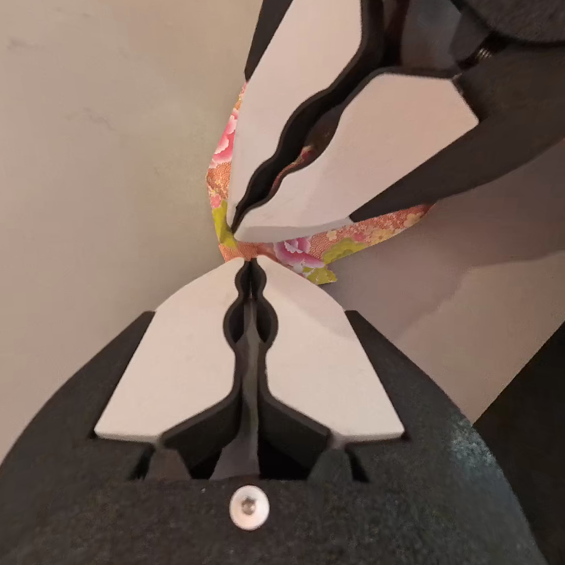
If I'm looking through this camera, how far away is the point at x=219, y=69?
It's 16 cm away.
What depth would a depth sensor at the camera report for the point at x=490, y=549?
I'd estimate 5 cm.
depth of the point at x=110, y=115 relative to the point at x=174, y=412, how much more
Looks like 8 cm.
Can you tell how far the point at x=187, y=233 is from the camera?
I'd say 15 cm.
Estimate the camera's range to the point at x=546, y=391.
About 16 cm from the camera.
Estimate how far from the lens the point at x=185, y=306 is.
Its depth is about 10 cm.
